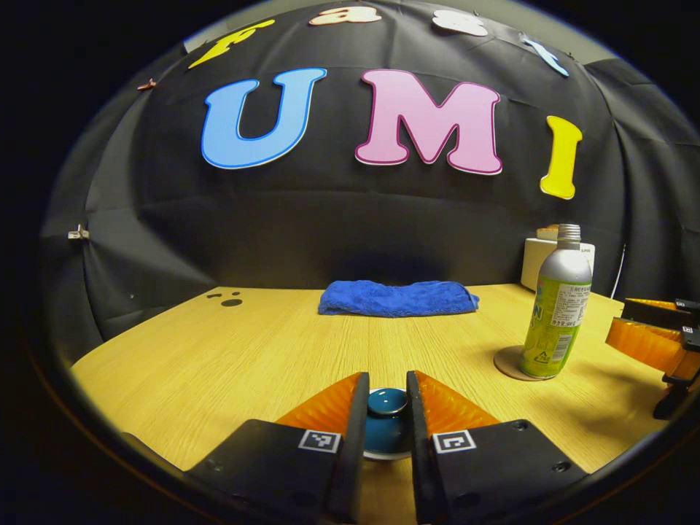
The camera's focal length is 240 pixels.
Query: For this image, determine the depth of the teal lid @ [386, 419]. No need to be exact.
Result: 0.10 m
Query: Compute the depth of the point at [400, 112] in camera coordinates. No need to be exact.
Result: 0.43 m
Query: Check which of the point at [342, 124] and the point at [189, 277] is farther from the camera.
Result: The point at [189, 277]
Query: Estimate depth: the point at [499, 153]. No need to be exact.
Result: 0.44 m
